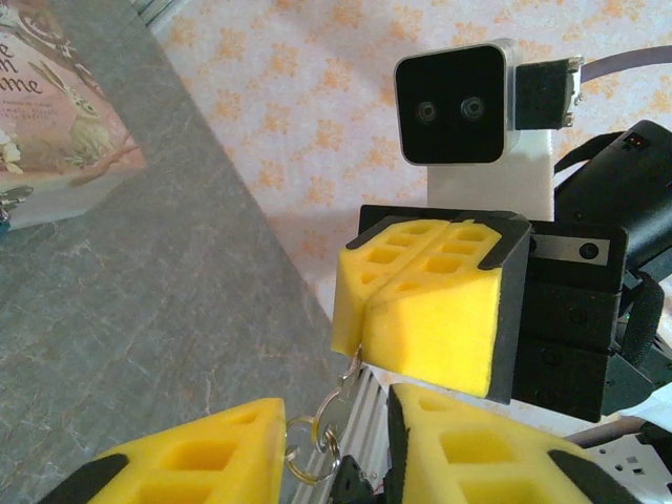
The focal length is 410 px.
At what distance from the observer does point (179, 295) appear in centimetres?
44.2

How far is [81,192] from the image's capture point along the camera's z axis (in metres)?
0.32

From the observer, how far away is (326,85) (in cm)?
66.1

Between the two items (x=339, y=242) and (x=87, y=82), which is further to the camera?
(x=339, y=242)

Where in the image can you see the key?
(345, 392)

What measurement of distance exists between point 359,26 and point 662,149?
1.761ft

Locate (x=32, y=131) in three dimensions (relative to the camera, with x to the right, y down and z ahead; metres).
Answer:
(-0.200, -0.081, 0.274)

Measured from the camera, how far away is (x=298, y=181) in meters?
0.71

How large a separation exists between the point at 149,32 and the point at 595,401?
2.532 ft

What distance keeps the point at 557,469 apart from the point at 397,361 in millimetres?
44

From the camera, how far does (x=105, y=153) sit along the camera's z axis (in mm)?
323

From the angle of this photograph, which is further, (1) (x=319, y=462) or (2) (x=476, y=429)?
(1) (x=319, y=462)

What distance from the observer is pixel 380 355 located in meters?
0.10

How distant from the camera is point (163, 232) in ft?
1.53

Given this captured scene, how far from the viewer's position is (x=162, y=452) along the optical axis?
2.61 inches

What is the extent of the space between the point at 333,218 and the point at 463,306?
616 mm

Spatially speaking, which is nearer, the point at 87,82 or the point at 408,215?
the point at 408,215

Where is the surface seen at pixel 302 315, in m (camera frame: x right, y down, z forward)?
(-0.044, 0.098, 0.650)
